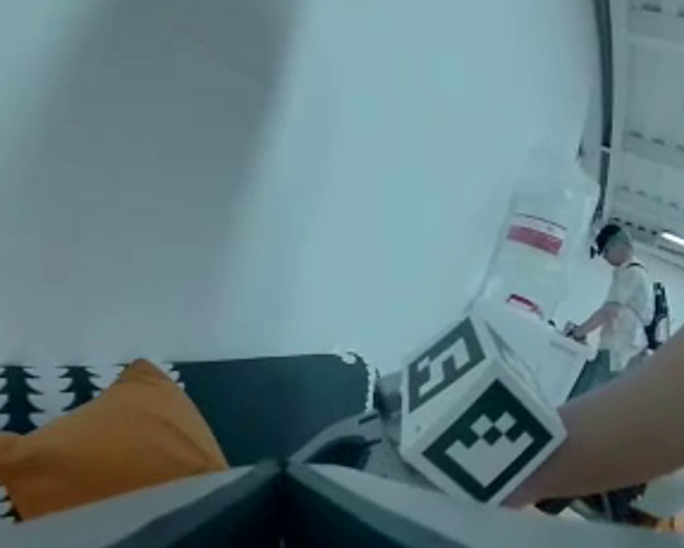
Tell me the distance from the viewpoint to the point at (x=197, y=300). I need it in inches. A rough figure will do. I'd estimate 17 in.
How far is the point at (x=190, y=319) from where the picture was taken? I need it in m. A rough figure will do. It's roughly 0.42 m from the lens.
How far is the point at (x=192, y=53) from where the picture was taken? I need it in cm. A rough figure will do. About 31 cm from the camera.
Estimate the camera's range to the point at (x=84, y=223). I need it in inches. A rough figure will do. The camera is 11 in from the point at (x=84, y=223).
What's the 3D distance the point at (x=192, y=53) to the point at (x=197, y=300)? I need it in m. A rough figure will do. Just about 0.28 m.
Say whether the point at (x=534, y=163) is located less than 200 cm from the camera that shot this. Yes.
